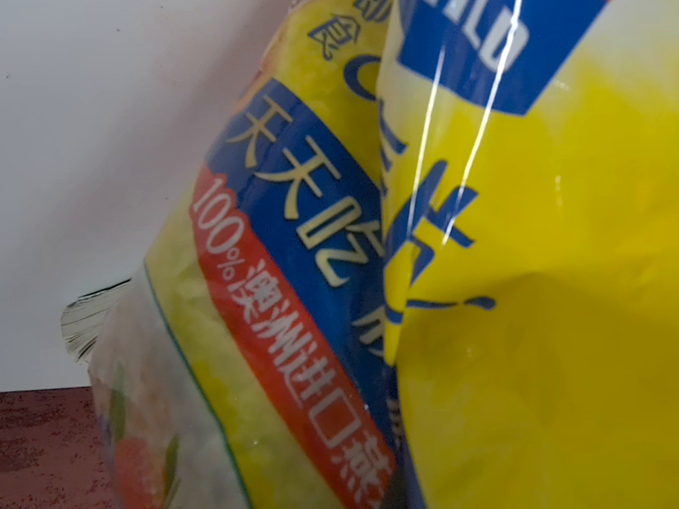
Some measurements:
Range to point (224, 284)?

Its depth is about 12.0 cm.

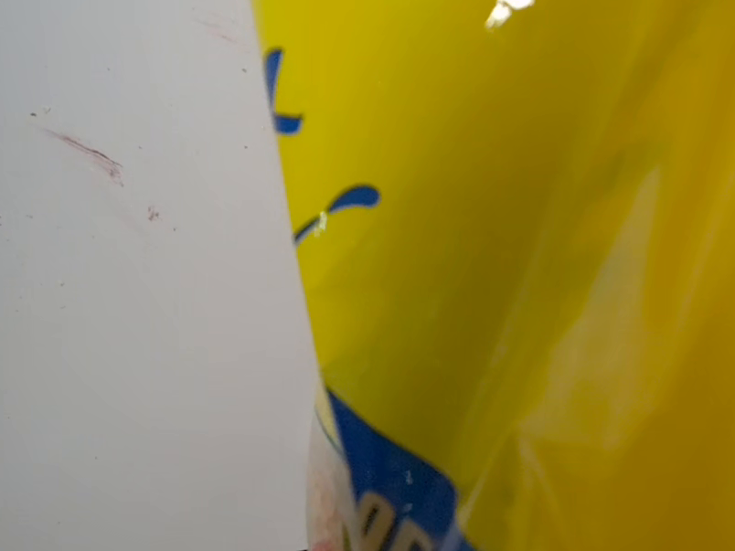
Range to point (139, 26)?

Its depth is about 29.4 cm.

